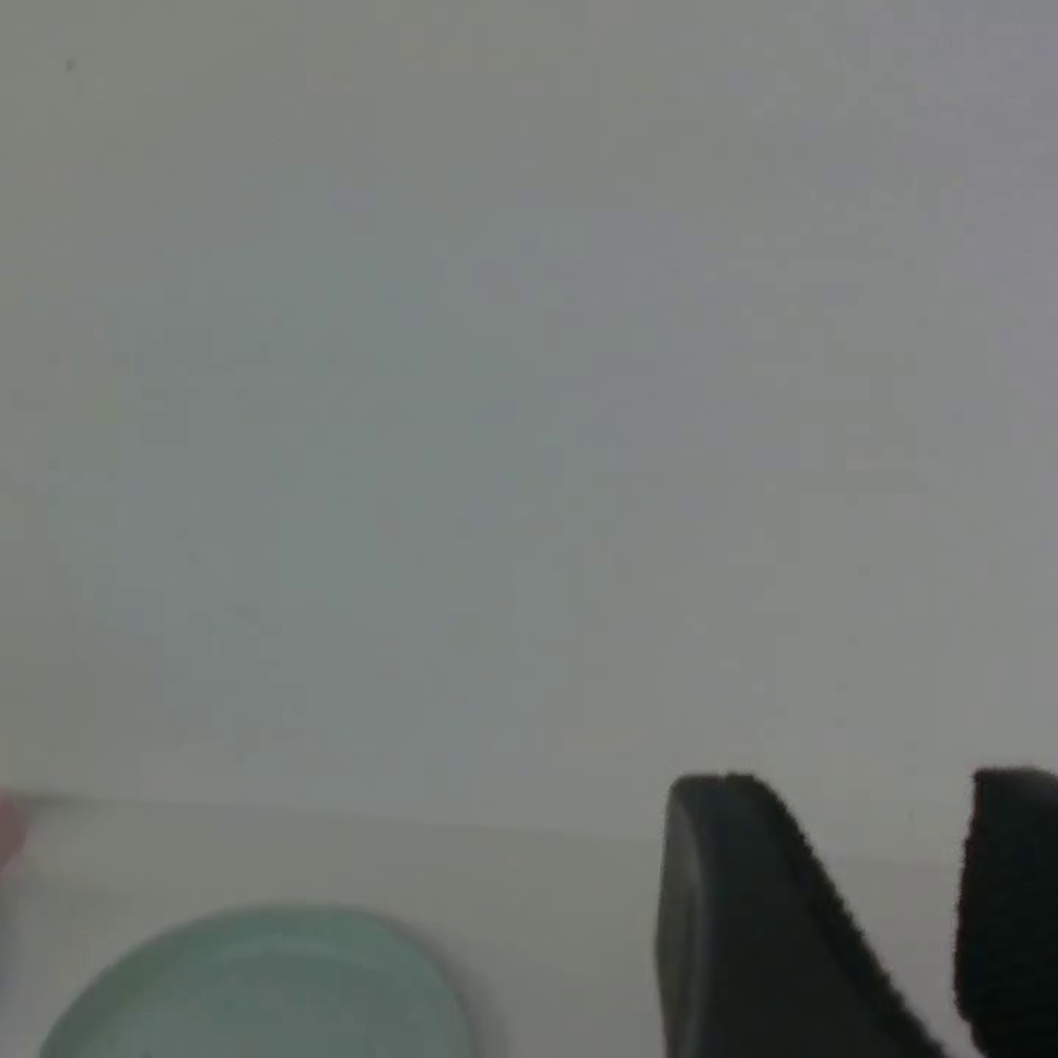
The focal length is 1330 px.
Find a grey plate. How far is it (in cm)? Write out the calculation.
Location: (276, 982)
Edges: (94, 983), (445, 983)
Size in pixels = 445 - 94 = 351 px
Physical size ~ 16.5 cm
Depth = focal length * physical size / size in pixels = 1330 * 16.5 / 351 = 62.5 cm
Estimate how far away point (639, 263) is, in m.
0.525
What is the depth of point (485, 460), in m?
0.587
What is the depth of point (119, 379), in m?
0.613
